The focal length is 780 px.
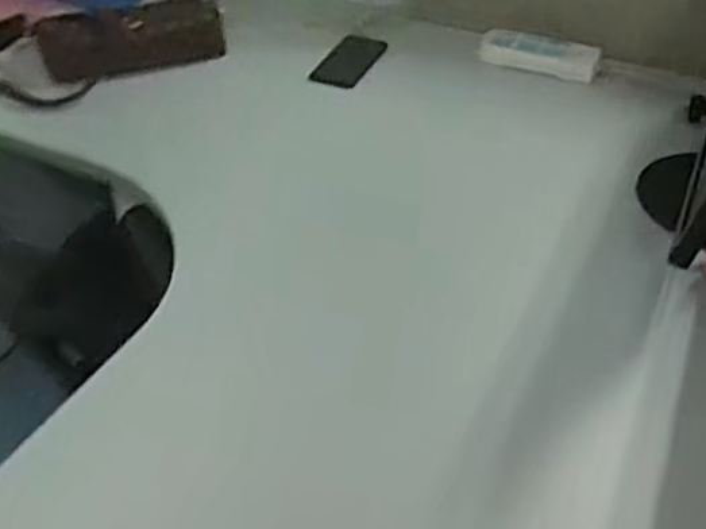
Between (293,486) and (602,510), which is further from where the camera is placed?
(293,486)

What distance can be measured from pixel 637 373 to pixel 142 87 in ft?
2.633

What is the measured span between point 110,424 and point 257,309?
7.43 inches

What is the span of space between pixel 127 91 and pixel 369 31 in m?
0.389

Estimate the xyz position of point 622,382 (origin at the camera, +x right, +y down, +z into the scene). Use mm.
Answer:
(249, 109, 712)

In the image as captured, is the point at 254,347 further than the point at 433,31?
No

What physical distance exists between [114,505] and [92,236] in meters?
0.673

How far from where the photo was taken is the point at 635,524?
0.601m

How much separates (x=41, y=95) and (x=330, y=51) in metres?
0.424

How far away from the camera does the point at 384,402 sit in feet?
2.736

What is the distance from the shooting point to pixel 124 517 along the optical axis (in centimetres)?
69.3

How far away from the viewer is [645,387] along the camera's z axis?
2.315 ft

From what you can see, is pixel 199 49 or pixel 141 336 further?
pixel 199 49

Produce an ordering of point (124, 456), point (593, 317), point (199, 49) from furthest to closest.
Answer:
point (199, 49), point (593, 317), point (124, 456)

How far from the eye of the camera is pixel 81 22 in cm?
111.2

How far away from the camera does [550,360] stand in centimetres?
73.0

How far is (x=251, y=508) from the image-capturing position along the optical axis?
0.768m

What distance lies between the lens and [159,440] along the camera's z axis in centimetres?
72.7

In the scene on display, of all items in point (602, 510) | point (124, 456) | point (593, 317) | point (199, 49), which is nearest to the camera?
point (602, 510)

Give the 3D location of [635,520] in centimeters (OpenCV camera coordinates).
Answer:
(22.1, 20.0, 60.4)

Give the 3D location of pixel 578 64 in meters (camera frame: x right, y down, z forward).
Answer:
(0.331, -0.294, 1.136)

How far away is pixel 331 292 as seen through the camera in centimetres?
85.3

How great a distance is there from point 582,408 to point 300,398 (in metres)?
0.288
